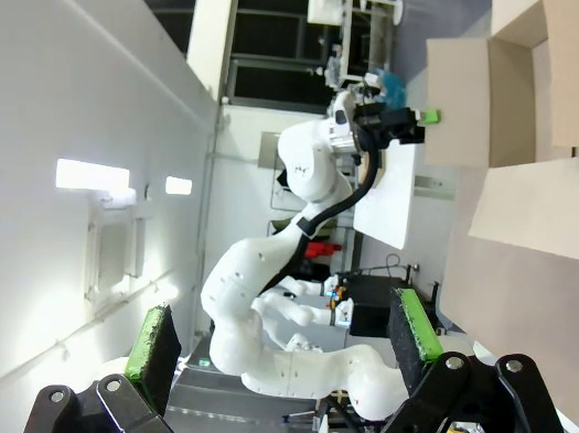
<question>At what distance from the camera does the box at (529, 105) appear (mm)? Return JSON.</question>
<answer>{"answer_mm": 626}</answer>
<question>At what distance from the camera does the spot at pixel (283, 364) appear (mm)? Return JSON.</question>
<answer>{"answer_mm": 845}</answer>
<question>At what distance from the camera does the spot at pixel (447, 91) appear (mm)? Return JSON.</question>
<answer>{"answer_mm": 673}</answer>
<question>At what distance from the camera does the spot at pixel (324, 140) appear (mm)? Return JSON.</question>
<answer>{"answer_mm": 806}</answer>
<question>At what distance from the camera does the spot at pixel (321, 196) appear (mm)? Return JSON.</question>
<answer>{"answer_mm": 837}</answer>
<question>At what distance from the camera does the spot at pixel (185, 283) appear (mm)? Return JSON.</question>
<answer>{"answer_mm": 4792}</answer>
